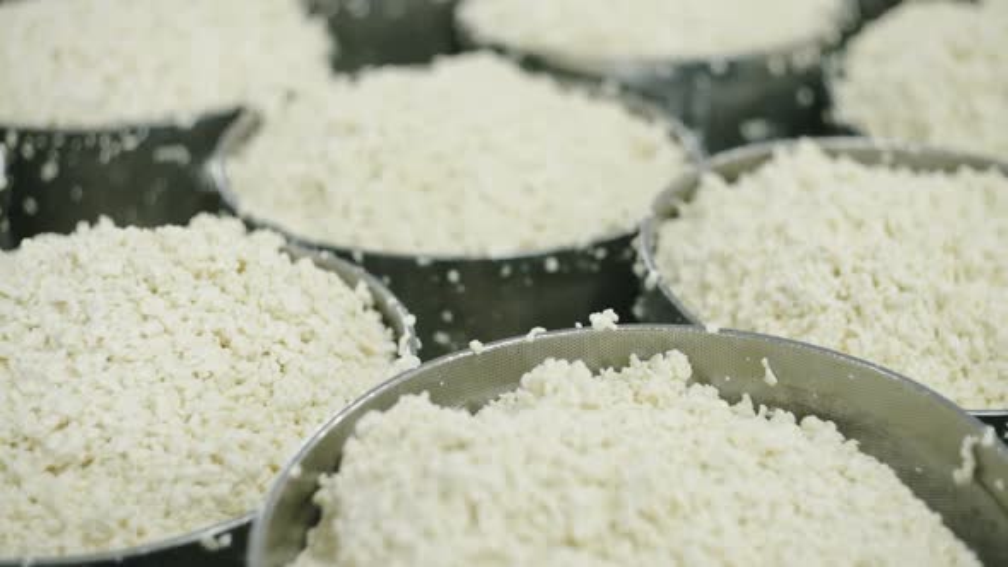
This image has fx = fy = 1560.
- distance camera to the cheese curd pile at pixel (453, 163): 4.0 feet.
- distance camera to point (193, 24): 4.7 feet.
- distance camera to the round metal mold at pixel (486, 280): 3.6 feet.
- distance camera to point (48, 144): 4.1 feet.
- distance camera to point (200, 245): 3.3 feet.
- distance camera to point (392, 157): 4.0 feet.
